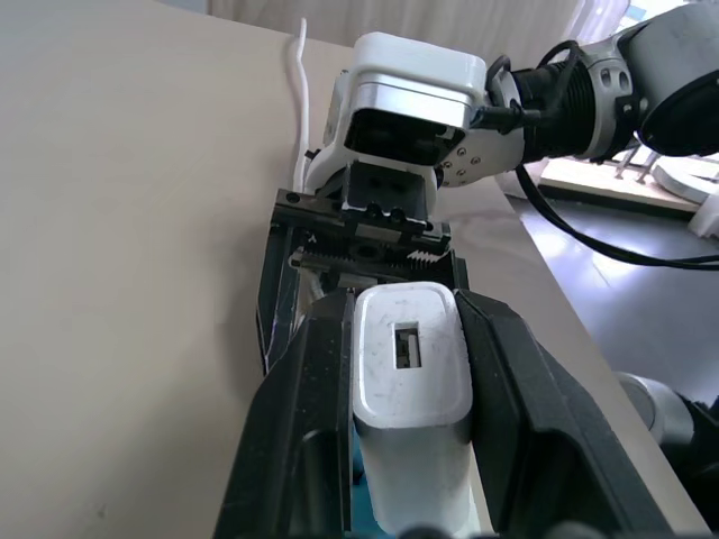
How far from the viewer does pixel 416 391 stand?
77mm

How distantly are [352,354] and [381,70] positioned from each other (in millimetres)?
90

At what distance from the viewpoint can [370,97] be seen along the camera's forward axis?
0.425 ft

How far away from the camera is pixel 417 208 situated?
168mm

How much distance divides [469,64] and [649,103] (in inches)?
6.32

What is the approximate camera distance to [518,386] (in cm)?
6.4

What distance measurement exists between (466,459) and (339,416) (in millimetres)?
35

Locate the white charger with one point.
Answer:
(409, 389)

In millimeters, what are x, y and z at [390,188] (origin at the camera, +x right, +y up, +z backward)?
(12, 32, -171)

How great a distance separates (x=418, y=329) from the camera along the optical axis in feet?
0.28

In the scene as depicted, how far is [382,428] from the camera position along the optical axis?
74mm

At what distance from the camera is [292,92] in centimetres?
39.9

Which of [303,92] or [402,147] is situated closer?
[402,147]

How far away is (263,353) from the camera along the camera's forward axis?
0.15 meters

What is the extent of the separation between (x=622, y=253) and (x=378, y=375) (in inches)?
10.82

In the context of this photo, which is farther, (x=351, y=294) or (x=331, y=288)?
(x=331, y=288)

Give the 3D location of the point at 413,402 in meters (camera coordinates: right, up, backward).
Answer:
(0.009, -0.023, -0.076)

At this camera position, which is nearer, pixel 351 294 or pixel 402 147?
pixel 351 294
